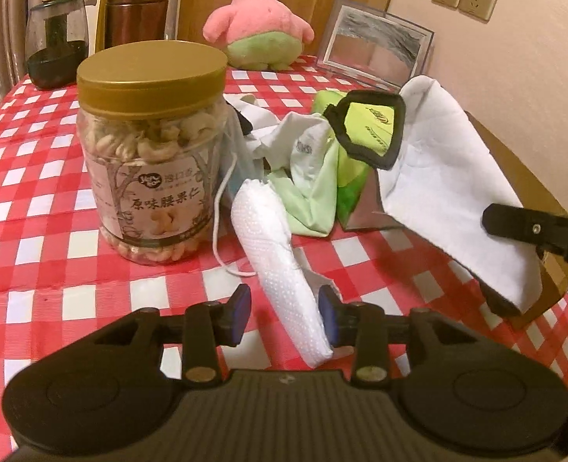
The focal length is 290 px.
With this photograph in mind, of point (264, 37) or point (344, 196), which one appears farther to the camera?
point (264, 37)

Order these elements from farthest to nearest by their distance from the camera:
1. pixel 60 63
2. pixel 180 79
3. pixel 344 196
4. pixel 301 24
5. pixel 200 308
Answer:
pixel 301 24 > pixel 60 63 > pixel 344 196 > pixel 180 79 > pixel 200 308

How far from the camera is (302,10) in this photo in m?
0.532

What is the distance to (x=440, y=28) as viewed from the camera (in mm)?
450

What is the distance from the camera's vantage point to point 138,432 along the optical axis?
3.9 centimetres

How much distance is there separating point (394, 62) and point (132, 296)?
2.009 ft

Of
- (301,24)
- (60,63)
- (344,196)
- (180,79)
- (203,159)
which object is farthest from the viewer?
(301,24)

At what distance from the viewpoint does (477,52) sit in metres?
0.391

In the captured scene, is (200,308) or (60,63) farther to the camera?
(60,63)

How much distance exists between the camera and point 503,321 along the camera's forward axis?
0.217 m

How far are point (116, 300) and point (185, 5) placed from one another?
0.588 metres

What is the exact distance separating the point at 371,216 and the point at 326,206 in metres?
0.041

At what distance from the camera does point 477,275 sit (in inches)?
5.76

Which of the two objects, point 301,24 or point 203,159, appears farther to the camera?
point 301,24

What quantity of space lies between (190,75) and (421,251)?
0.805 feet

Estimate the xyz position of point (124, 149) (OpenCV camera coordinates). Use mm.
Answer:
(-85, -43, 134)

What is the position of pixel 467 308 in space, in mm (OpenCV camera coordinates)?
(168, 73, 223)

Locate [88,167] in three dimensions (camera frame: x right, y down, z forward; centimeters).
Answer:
(-12.2, -3.8, 14.9)

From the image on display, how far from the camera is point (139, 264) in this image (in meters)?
0.200

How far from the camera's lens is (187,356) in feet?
0.218

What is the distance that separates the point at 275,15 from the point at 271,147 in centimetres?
34.0

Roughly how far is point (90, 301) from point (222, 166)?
5.33 inches

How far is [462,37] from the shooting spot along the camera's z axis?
0.411 metres
